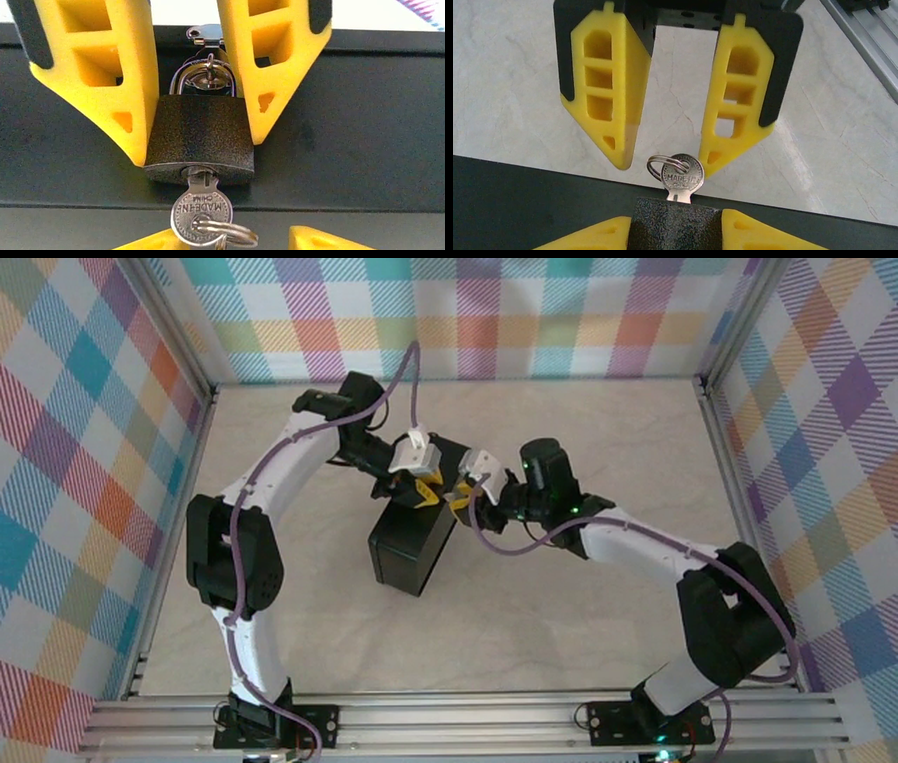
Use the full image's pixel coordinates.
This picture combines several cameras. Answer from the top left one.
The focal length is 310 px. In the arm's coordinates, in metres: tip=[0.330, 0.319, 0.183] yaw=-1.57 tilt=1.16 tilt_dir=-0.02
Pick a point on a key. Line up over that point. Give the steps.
Key: pixel (201, 213)
Going straight down, the gripper lands at: (238, 243)
Error right in the image ≈ -0.011 m
Error up in the image ≈ 0.003 m
Image right, in the arm's axes = (cos(yaw), sin(yaw)) = (cos(-1.57), sin(-1.57)) = (0.001, -1.000)
Image up, in the arm's axes = (-sin(yaw), cos(yaw)) = (1.000, 0.001)
Move = error right × image right + error up × image up = -0.011 × (0.001, -1.000) + 0.003 × (1.000, 0.001) = (0.003, 0.011) m
Target = tip + move = (0.330, 0.319) + (0.003, 0.011) = (0.333, 0.330) m
Length of the move = √(0.003² + 0.011²) = 0.011 m
Lined up before moving (within 0.02 m)? 0.011 < 0.02, so yes
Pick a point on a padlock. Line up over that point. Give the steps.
Padlock: pixel (199, 137)
Going straight down, the gripper lands at: (238, 243)
Error right in the image ≈ -0.012 m
Error up in the image ≈ 0.022 m
Image right, in the arm's axes = (cos(yaw), sin(yaw)) = (cos(-1.57), sin(-1.57)) = (0.001, -1.000)
Image up, in the arm's axes = (-sin(yaw), cos(yaw)) = (1.000, 0.001)
Move = error right × image right + error up × image up = -0.012 × (0.001, -1.000) + 0.022 × (1.000, 0.001) = (0.022, 0.012) m
Target = tip + move = (0.330, 0.319) + (0.022, 0.012) = (0.352, 0.331) m
Length of the move = √(0.022² + 0.012²) = 0.025 m
Lined up before moving (within 0.02 m)? 0.025 ≥ 0.02, so no
